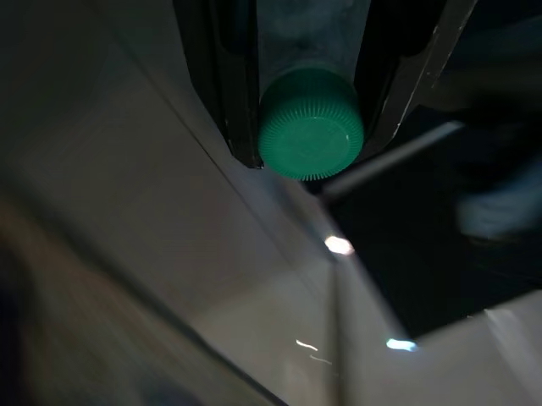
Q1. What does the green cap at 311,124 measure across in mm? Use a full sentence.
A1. From the image, the width of the green cap at 311,124 is estimated at 24 mm.

